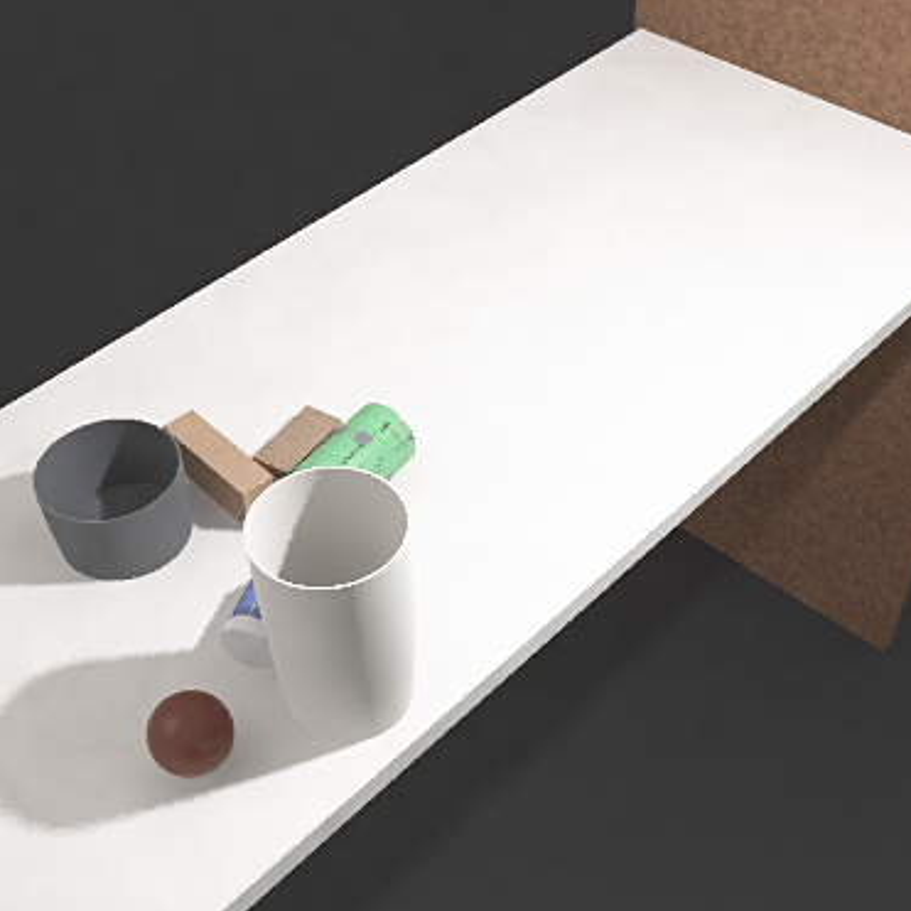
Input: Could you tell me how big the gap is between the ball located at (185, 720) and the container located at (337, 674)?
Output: 45 mm
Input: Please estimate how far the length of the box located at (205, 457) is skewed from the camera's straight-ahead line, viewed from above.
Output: 41°
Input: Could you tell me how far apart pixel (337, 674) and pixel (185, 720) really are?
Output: 121 mm
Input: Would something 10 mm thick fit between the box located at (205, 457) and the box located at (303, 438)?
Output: yes
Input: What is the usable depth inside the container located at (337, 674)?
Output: 194 mm
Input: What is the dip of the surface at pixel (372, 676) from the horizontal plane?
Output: 88°
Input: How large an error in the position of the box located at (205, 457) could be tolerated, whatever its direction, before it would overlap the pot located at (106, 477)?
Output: 17 mm
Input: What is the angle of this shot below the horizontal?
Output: 44°
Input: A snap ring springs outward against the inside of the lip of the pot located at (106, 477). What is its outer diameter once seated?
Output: 124 mm
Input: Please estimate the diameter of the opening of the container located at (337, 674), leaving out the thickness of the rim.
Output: 114 mm
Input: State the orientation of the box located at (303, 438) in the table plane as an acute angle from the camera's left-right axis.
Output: 58°
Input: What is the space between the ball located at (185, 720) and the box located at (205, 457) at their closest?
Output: 205 mm
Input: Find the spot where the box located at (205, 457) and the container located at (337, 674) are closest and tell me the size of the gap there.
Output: 147 mm
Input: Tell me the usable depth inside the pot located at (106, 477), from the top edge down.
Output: 77 mm
